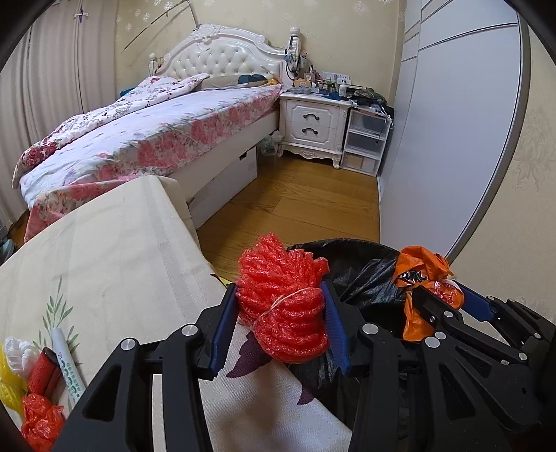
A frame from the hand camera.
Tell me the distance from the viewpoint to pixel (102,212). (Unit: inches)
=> 8.8 inches.
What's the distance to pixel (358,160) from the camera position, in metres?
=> 1.627 metres.
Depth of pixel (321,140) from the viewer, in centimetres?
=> 159.1 centimetres.
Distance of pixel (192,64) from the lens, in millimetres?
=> 1715 millimetres.
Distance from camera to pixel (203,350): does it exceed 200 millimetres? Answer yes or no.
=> No.
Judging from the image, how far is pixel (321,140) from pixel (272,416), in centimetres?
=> 172.9 centimetres.
